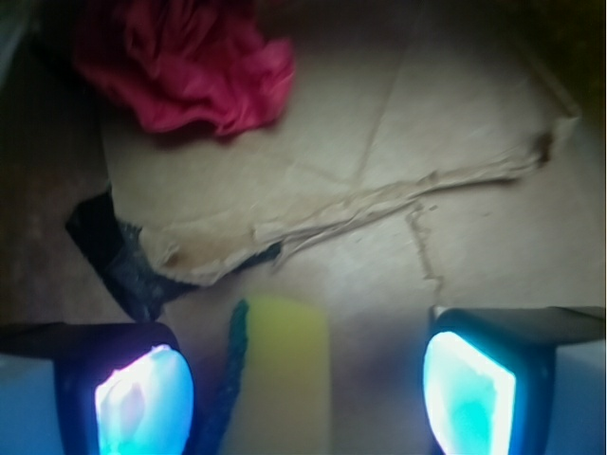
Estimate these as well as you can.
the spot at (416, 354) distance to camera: 98mm
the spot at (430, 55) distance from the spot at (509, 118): 34mm
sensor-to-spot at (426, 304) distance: 99mm
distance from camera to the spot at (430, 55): 105mm
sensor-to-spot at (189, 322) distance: 104mm
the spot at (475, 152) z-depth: 100mm
